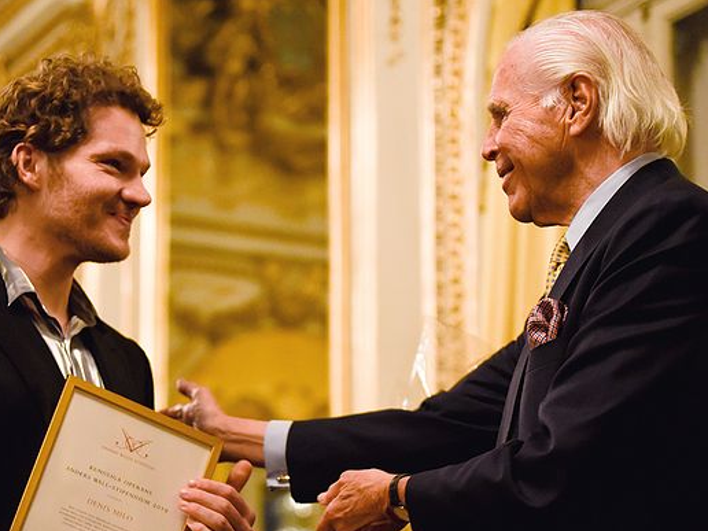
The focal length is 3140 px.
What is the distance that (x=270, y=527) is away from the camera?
19.2 meters

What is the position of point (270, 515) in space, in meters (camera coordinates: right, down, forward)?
(-0.51, 1.54, 19.37)

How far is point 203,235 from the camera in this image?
14.9 m

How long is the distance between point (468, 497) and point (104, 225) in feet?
4.13

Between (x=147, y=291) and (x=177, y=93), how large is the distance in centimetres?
231

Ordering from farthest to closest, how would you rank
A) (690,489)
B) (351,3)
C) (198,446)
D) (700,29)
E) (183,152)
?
(183,152), (351,3), (700,29), (198,446), (690,489)

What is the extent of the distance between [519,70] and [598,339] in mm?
928

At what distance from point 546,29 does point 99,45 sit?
7521 millimetres

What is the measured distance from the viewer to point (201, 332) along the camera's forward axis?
15087 millimetres

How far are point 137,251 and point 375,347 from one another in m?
1.51

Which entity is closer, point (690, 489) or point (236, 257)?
point (690, 489)

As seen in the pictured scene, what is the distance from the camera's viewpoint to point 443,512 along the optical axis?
14.9 feet

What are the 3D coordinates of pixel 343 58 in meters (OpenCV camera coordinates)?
(-0.04, -0.74, 11.26)

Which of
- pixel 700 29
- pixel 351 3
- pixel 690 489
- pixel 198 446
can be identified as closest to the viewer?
pixel 690 489

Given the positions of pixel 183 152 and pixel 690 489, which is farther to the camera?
pixel 183 152

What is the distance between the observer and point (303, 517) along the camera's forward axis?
19.4 metres

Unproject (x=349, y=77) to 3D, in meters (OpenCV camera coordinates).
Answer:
(-0.02, -0.67, 11.20)

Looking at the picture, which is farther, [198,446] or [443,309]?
[443,309]

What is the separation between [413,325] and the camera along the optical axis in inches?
409

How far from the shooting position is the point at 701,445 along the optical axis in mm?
4357

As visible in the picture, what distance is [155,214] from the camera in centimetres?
1180

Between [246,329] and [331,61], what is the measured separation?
4.44 metres

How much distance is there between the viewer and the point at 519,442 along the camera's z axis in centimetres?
453
